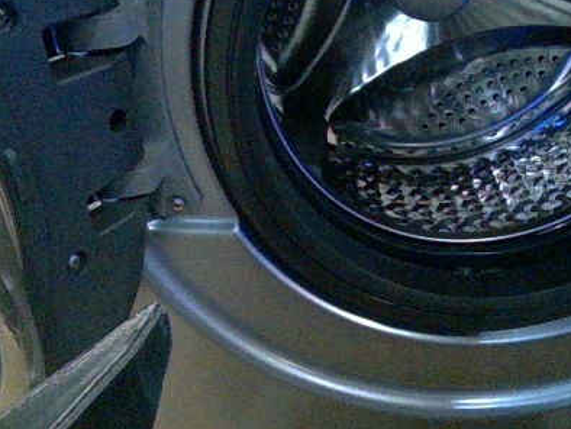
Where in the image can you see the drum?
(492, 141)

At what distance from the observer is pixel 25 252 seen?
27.2 centimetres

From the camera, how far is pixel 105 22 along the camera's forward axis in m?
0.29

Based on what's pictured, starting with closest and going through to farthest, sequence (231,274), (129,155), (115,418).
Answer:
(115,418) → (129,155) → (231,274)

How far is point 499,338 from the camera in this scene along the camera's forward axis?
1.446ft

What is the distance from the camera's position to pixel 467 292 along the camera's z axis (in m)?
0.45

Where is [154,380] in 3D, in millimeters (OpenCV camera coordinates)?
(-21, 27, 96)

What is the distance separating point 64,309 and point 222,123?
0.14 meters

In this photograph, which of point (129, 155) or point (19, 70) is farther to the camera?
point (129, 155)

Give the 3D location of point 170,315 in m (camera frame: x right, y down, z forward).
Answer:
(-0.083, 0.073, 0.430)

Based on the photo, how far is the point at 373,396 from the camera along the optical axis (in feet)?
1.53

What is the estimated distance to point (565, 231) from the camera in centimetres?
46.7

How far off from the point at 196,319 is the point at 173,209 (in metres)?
0.09

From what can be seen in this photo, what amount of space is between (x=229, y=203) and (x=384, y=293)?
0.464 feet

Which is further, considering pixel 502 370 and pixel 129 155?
pixel 502 370

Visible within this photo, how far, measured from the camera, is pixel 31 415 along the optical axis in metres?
0.07

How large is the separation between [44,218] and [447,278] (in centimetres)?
30.1

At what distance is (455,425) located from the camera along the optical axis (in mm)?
486
